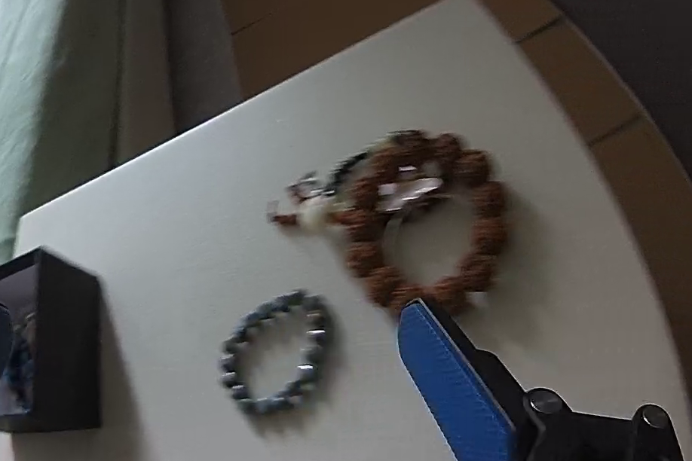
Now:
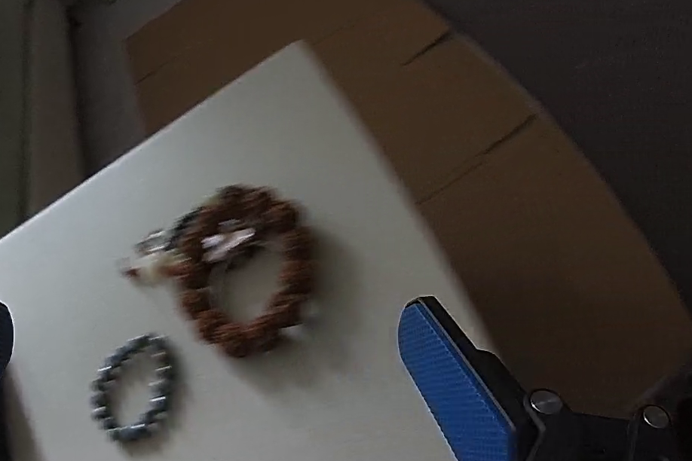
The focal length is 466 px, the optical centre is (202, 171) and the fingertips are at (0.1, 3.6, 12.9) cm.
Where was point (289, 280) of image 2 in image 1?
[483, 239]
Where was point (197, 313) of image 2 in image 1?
[371, 270]
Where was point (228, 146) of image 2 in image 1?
[387, 92]
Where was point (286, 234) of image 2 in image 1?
[480, 188]
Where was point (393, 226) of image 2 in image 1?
[583, 192]
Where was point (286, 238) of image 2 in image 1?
[481, 192]
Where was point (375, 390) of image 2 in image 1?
[553, 369]
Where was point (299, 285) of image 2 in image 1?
[493, 246]
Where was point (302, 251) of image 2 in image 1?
[498, 208]
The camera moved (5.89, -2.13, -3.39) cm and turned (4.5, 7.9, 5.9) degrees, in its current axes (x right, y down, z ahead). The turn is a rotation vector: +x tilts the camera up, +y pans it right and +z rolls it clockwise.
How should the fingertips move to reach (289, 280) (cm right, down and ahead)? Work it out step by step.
Same point in image 1: (483, 239)
Lens distortion: too large to triangulate
Depth by eye: about 22.3 cm
Right of the camera: about 4.2 cm
Down from the camera: about 5.4 cm
Offset = (right, down, depth) - fingertips = (4.2, 5.4, 22.3) - (0.1, 3.6, 12.9) = (4.1, 1.8, 9.4) cm
Is that point where the fingertips would close? no
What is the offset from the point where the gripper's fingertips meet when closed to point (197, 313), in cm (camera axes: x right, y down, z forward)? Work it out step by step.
Same point in image 1: (371, 270)
Lens distortion: too large to triangulate
Depth by eye: about 24.9 cm
Right of the camera: about -0.3 cm
Down from the camera: about 7.9 cm
Offset = (right, down, depth) - fingertips = (-0.3, 7.9, 24.9) - (0.1, 3.6, 12.9) = (-0.4, 4.3, 12.0) cm
Is that point where the fingertips would close? no
